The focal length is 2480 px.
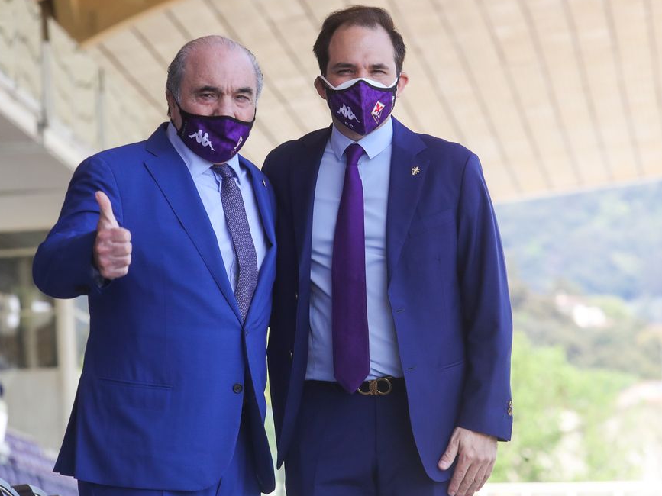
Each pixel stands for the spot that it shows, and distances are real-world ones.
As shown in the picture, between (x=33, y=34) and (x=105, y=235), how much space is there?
58.7 ft

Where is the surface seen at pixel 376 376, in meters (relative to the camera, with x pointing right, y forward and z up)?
(0.11, 5.96, -0.31)

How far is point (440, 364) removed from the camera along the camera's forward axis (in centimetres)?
594

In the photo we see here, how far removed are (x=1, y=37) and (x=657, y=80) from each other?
1924cm

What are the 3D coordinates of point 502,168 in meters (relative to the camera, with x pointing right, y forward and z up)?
(3.04, 43.85, 1.41)

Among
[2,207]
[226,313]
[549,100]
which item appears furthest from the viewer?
[549,100]

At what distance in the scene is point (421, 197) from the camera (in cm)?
610

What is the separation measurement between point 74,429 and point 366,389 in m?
0.78

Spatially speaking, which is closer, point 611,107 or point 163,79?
point 163,79

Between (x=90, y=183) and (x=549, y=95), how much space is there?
32.4 metres

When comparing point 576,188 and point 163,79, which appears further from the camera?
point 576,188

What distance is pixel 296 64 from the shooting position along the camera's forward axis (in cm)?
3240

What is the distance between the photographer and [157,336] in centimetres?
549

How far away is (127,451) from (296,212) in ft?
3.57

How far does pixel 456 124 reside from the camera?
39.0m

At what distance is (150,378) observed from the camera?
17.9 ft

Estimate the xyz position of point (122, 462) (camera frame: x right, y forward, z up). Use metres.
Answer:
(-0.45, 5.39, -0.47)

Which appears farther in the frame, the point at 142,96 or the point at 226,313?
the point at 142,96

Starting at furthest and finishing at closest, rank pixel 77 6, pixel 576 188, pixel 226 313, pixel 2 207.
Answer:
pixel 576 188 → pixel 2 207 → pixel 77 6 → pixel 226 313

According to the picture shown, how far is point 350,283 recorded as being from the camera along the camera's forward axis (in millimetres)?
5919

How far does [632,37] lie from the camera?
33917 millimetres

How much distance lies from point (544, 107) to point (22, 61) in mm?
18285

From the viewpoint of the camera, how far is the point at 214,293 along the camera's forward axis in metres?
5.58
